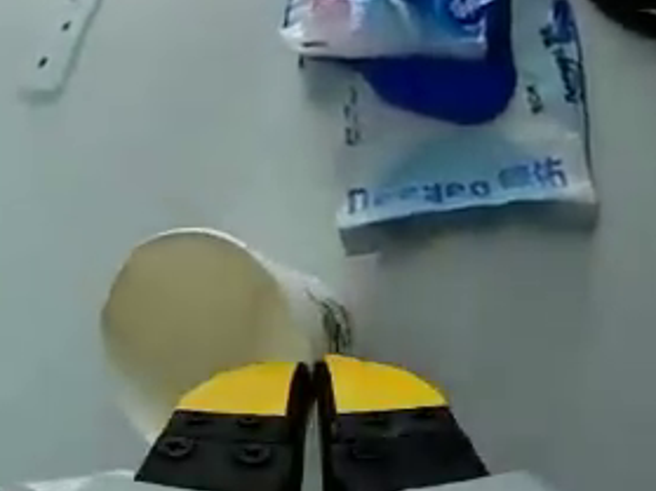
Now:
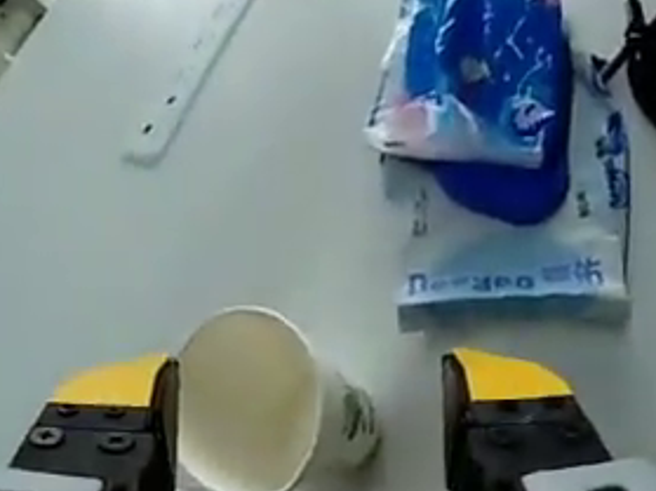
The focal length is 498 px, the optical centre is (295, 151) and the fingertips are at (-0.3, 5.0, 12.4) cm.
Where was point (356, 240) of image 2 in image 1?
[283, 154]
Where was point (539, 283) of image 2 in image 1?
[496, 188]
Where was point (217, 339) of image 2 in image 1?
[149, 267]
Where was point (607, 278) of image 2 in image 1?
[571, 178]
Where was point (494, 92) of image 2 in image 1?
out of view
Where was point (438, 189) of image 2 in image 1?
[370, 89]
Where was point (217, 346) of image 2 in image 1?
[150, 274]
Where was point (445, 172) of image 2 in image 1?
[376, 70]
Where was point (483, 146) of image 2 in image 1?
[419, 39]
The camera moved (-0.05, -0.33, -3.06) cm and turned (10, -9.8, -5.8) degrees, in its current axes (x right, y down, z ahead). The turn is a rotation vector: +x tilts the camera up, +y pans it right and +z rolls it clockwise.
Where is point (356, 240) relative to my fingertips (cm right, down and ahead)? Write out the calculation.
Same point in image 1: (283, 154)
Lens distortion: small
With the camera's turn undone = (283, 154) rotated by (-10, 9.8, 5.8) degrees = (365, 246)
Disparity in x = 365 - 356 = 9 px, too small to triangulate
Depth: about 27.0 cm
Right of the camera = (x - centre x) * depth / focal length = (356 - 295) * 27.0 / 498 = 3.3 cm
Down from the camera = (y - centre y) * depth / focal length = (240 - 151) * 27.0 / 498 = 4.8 cm
From the fingertips = (right, down, depth) - fingertips = (3.3, 4.8, 27.0) - (-0.3, 5.0, 12.4) = (3.6, -0.2, 14.6) cm
Between the fingers? no
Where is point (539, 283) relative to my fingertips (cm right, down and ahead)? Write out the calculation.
Same point in image 1: (496, 188)
Lens distortion: too large to triangulate
Depth: about 19.4 cm
Right of the camera: about 10.7 cm
Down from the camera: about 5.8 cm
From the fingertips = (right, down, depth) - fingertips = (10.7, 5.8, 19.4) - (-0.3, 5.0, 12.4) = (11.0, 0.8, 7.0) cm
Between the fingers? no
